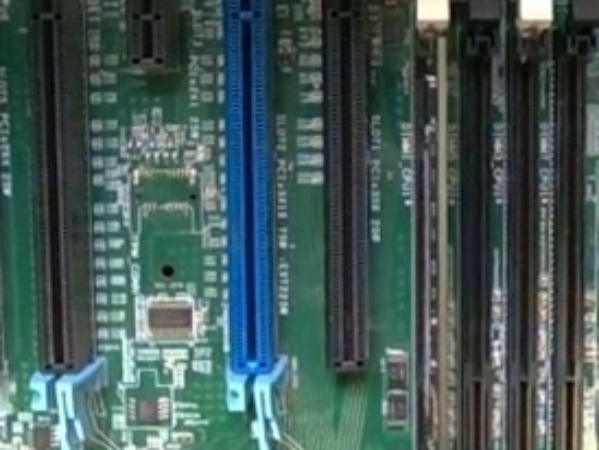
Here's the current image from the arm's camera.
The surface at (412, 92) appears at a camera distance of 18.6 centimeters.
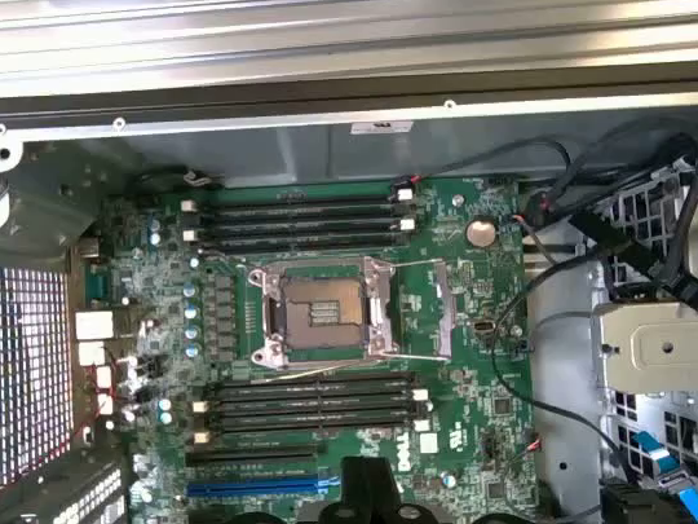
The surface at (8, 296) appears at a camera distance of 25.4 centimeters.
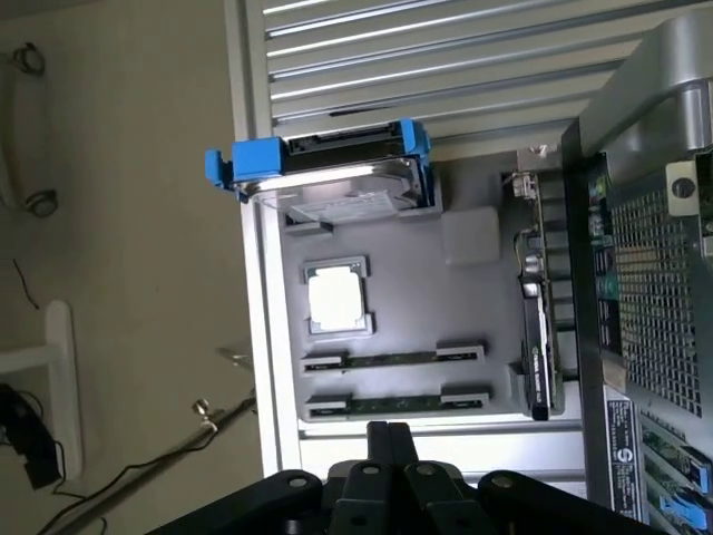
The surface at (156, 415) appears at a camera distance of 131.0 centimeters.
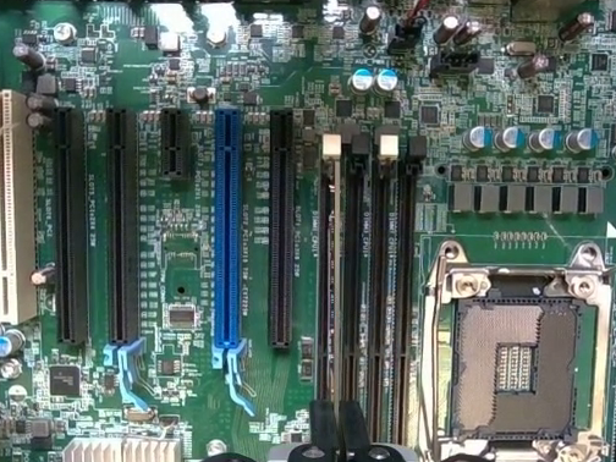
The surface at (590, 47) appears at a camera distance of 19.1 centimeters.
